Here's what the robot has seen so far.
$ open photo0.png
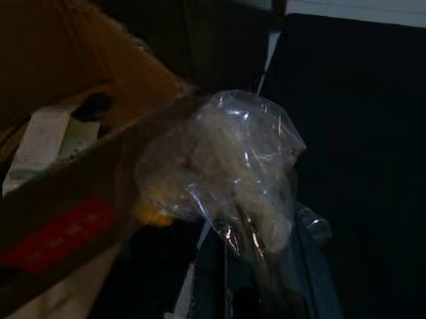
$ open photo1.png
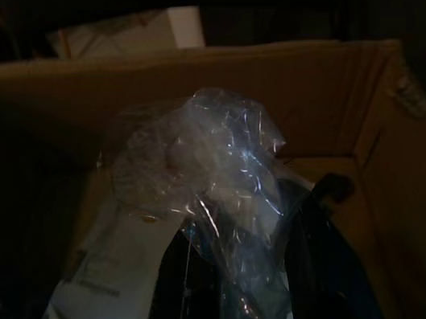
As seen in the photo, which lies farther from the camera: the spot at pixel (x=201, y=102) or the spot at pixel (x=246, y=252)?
The spot at pixel (x=201, y=102).
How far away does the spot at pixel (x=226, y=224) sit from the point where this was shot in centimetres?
Approximately 8.2 cm.
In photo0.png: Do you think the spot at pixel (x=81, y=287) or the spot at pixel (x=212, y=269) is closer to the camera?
The spot at pixel (x=212, y=269).
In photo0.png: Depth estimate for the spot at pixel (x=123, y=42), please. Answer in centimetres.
Approximately 38.2 cm.
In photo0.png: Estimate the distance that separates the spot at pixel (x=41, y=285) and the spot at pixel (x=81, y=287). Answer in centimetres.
Approximately 47.9 cm.
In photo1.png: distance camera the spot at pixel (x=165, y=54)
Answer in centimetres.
Approximately 28.7 cm.
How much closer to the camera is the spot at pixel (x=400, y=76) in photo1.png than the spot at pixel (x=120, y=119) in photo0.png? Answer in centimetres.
26.0 cm.
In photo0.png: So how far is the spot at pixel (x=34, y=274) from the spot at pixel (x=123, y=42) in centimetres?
Approximately 26.3 cm.
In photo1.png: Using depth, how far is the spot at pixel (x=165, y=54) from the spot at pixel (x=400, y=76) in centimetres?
Approximately 20.3 cm.
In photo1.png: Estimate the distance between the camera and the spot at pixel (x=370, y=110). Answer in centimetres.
Approximately 30.8 cm.
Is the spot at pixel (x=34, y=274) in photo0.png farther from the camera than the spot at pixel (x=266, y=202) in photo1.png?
Yes.
